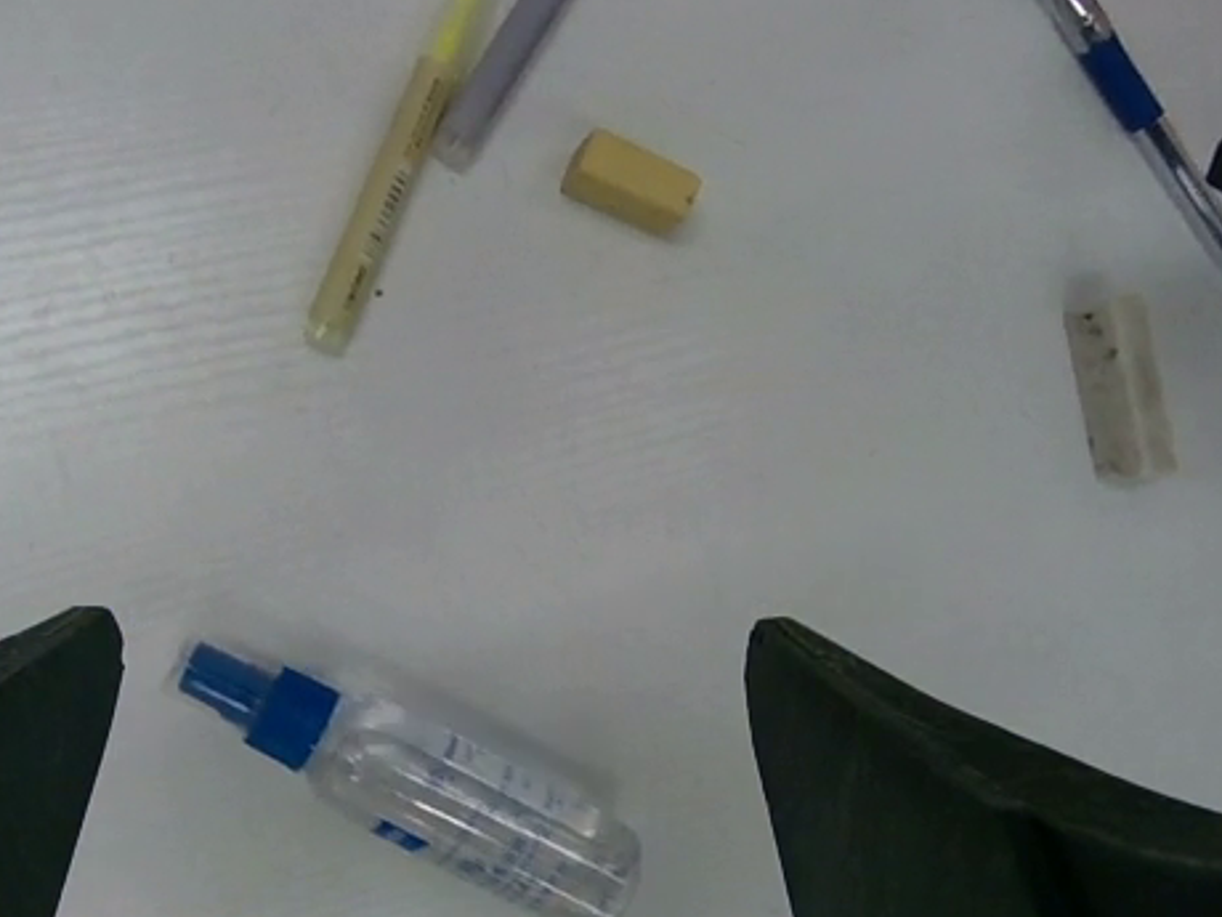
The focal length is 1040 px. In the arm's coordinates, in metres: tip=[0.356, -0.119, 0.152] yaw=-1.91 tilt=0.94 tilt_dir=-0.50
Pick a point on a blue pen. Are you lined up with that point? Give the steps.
Blue pen: pixel (1079, 19)
Where the gripper would land if lowered vertically: (338, 595)
Offset right in the image ≈ 0.217 m
Offset up in the image ≈ 0.172 m
Image right, in the arm's axes = (cos(yaw), sin(yaw)) = (cos(-1.91), sin(-1.91)) = (-0.333, -0.943)
Image up, in the arm's axes = (-sin(yaw), cos(yaw)) = (0.943, -0.333)
Move = offset right × image right + offset up × image up = 0.217 × (-0.333, -0.943) + 0.172 × (0.943, -0.333) = (0.090, -0.262) m
New position = tip + move = (0.356, -0.119) + (0.090, -0.262) = (0.446, -0.381) m
Distance to move = √(0.090² + (-0.262)²) = 0.277 m
Lined up (within 0.02 m)? 0.277 ≥ 0.02, so no
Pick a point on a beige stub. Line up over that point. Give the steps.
Beige stub: pixel (620, 179)
Where the gripper would land if lowered vertically: (338, 595)
Offset right in the image ≈ 0.069 m
Offset up in the image ≈ 0.109 m
Image right, in the arm's axes = (cos(yaw), sin(yaw)) = (cos(-1.91), sin(-1.91)) = (-0.333, -0.943)
Image up, in the arm's axes = (-sin(yaw), cos(yaw)) = (0.943, -0.333)
Move = offset right × image right + offset up × image up = 0.069 × (-0.333, -0.943) + 0.109 × (0.943, -0.333) = (0.080, -0.101) m
New position = tip + move = (0.356, -0.119) + (0.080, -0.101) = (0.436, -0.220) m
Distance to move = √(0.080² + (-0.101)²) = 0.129 m
Lined up already (within 0.02 m)? 0.129 ≥ 0.02, so no
